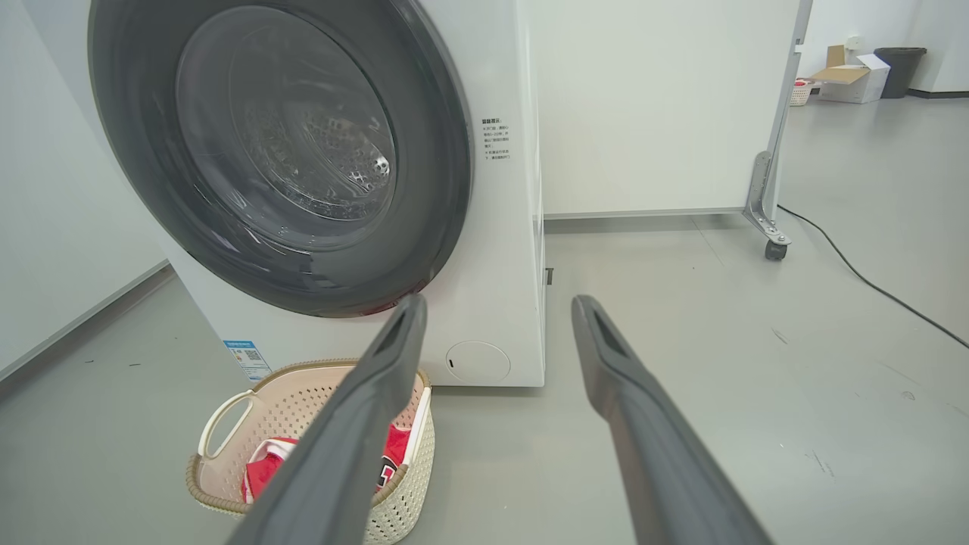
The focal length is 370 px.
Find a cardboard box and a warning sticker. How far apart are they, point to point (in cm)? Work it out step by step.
Cardboard box: pixel (852, 82), depth ≈ 214.2 cm
Warning sticker: pixel (496, 131), depth ≈ 39.3 cm
Difference in the image plane ≈ 245.4 cm
Depth difference = 214.2 - 39.3 = 174.9 cm
Straight-line distance = sqrt(difference in the image plane^2 + depth difference^2) = sqrt(245.4^2 + 174.9^2) = 301.3 cm
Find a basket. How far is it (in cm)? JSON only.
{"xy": [288, 398], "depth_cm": 56.5}
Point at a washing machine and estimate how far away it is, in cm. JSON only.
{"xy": [351, 224], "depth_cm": 50.4}
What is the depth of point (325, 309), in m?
0.516
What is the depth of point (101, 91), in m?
0.407
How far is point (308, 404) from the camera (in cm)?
58.4
